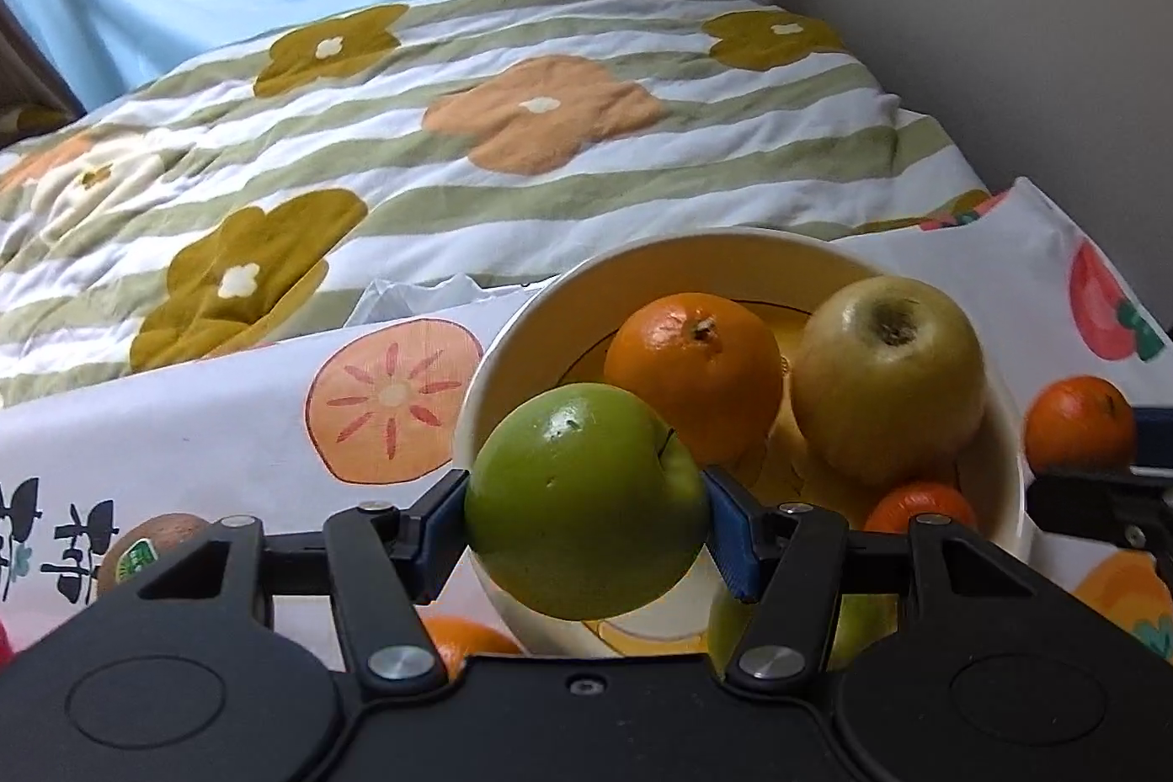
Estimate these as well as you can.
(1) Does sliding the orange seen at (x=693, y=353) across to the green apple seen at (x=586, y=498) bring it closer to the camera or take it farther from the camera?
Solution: closer
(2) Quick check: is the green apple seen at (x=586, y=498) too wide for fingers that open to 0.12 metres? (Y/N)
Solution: N.
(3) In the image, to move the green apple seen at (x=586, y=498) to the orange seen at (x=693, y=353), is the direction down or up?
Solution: up
